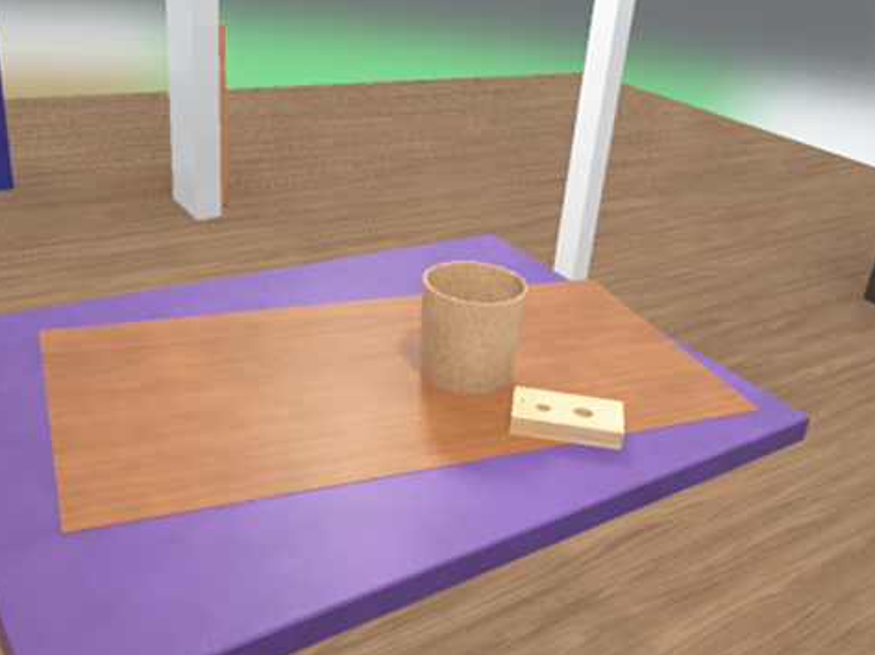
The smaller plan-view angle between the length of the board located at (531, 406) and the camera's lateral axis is 8 deg.
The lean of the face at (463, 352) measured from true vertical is 3 deg.
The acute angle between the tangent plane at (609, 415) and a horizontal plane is 0 deg.
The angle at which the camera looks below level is 26 deg.
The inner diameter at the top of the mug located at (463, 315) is 9 centimetres.
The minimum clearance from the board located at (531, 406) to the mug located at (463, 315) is 2 centimetres.
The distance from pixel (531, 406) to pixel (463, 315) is 10 centimetres.
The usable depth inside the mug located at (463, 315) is 9 centimetres.
